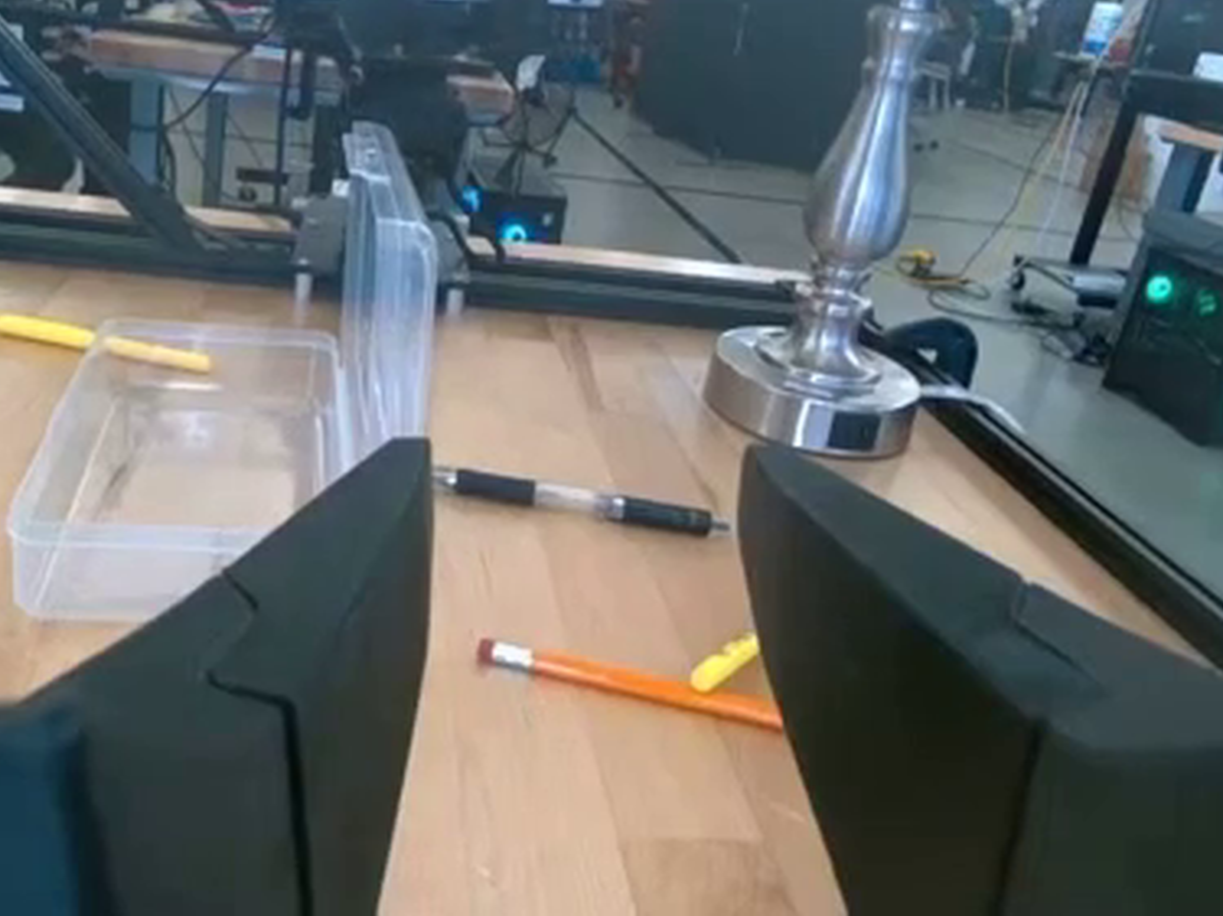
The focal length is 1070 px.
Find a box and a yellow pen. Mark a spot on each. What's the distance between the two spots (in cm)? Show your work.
Box: at (181, 461), depth ≈ 50.5 cm
Yellow pen: at (21, 327), depth ≈ 61.7 cm
Difference across the image ≈ 14.2 cm
Depth difference = 61.7 - 50.5 = 11.2 cm
Straight-line distance = √(difference across the image² + depth difference²) = √(14.2² + 11.2²) = 18.1 cm
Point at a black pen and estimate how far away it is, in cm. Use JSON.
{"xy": [484, 487], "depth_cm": 51.3}
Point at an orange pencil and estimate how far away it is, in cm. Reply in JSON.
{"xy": [660, 689], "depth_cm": 39.0}
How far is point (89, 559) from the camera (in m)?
0.369
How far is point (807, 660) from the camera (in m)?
0.090
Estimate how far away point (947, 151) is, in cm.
424.5
